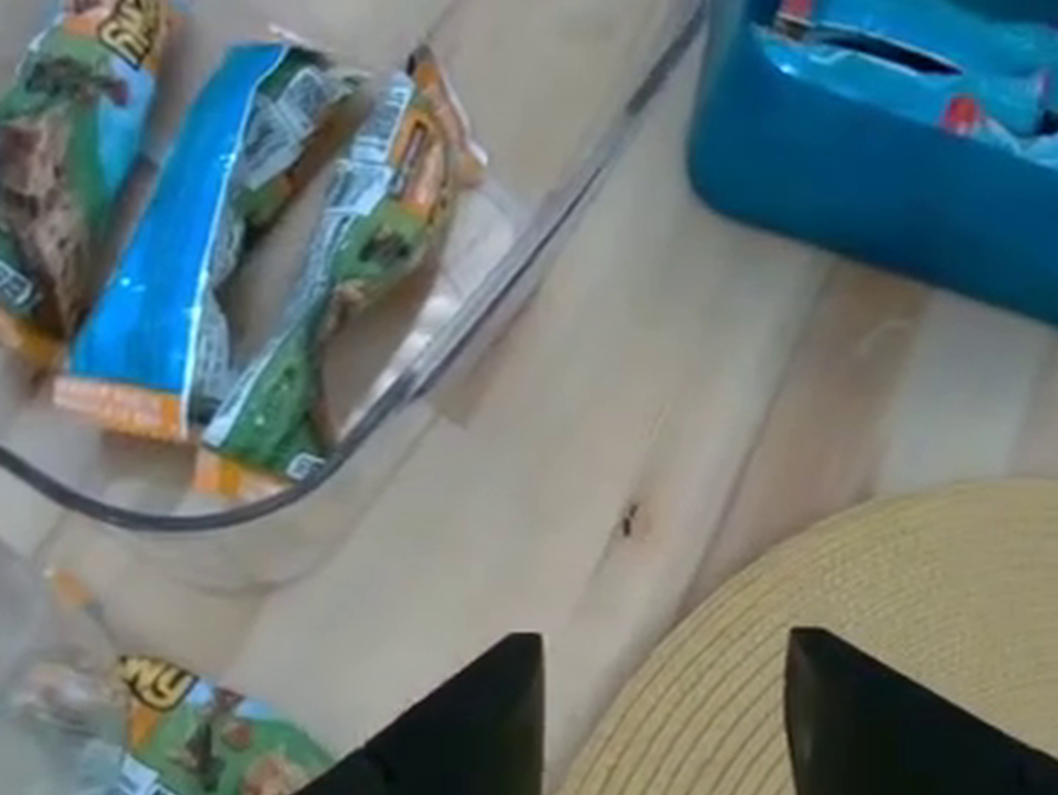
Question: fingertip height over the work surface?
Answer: approx. 141 millimeters

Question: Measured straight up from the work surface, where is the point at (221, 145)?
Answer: approx. 33 millimeters

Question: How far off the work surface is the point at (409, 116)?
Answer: approx. 37 millimeters

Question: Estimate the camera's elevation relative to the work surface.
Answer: approx. 246 millimeters

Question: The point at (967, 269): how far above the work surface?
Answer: approx. 16 millimeters

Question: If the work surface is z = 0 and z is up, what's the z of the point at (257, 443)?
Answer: approx. 30 millimeters

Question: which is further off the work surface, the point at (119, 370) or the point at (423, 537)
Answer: the point at (119, 370)

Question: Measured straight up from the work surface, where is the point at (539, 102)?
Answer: approx. 0 millimeters

